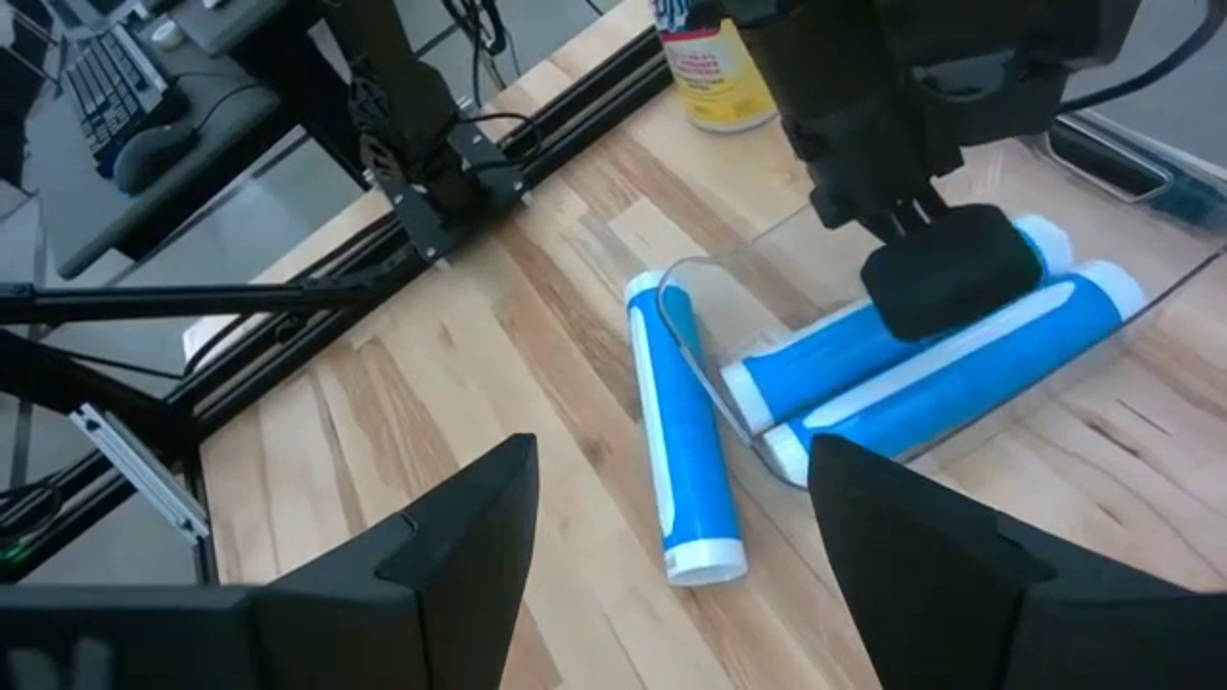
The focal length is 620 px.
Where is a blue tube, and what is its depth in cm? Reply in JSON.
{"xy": [934, 391], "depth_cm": 34.8}
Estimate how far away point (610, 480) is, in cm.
44.6
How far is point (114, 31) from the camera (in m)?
1.08
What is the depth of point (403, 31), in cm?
47.3
